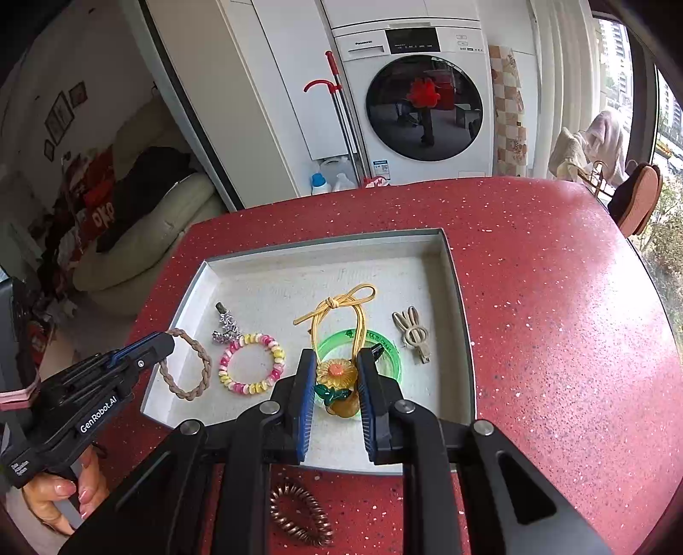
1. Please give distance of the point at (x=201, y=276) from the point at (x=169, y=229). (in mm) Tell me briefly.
roughly 625 mm
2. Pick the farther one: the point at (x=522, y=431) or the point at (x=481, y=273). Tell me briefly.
The point at (x=481, y=273), I'd say.
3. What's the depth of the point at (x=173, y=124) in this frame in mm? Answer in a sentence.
Its depth is about 961 mm.
